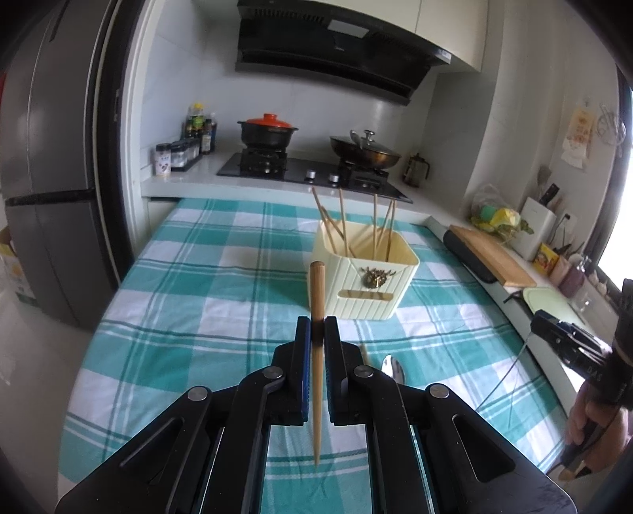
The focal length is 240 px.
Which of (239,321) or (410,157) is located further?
(410,157)

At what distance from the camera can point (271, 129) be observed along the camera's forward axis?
80.8cm

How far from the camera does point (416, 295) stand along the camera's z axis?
0.509 meters

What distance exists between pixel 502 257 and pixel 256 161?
950mm

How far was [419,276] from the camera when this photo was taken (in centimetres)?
57.9

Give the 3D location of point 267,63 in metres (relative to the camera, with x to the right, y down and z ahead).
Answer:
(-0.214, -0.903, 0.830)

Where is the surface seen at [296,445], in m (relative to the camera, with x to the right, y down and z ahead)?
(-0.021, 0.211, 0.224)

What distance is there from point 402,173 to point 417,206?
528mm

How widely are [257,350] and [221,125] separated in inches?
45.26

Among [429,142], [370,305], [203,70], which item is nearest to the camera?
[370,305]

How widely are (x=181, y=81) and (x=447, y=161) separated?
4.186 ft

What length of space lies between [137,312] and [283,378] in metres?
0.374

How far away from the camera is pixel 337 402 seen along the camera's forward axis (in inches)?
2.50

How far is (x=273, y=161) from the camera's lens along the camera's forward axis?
0.897 m

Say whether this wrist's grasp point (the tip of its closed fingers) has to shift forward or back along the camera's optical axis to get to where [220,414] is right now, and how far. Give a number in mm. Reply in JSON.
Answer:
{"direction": "back", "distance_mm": 71}

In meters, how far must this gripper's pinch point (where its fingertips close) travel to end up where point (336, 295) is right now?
0.251

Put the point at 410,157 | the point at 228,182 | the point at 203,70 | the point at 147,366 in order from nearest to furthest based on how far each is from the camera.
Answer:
the point at 147,366 → the point at 228,182 → the point at 203,70 → the point at 410,157

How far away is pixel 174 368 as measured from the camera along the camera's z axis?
0.265 metres

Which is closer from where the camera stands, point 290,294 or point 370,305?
point 370,305

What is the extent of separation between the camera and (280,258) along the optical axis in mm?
522

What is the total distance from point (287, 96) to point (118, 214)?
0.936m

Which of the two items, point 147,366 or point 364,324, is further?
point 364,324

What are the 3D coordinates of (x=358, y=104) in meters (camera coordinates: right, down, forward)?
(0.230, -0.828, 1.079)

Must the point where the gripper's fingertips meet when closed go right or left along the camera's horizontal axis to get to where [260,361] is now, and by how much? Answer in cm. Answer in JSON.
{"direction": "left", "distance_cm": 7.4}

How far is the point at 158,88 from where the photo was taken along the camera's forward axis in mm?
537

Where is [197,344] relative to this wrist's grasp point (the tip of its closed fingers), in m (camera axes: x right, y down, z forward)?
(-0.167, 0.083, 0.177)

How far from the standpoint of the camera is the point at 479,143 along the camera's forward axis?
794mm
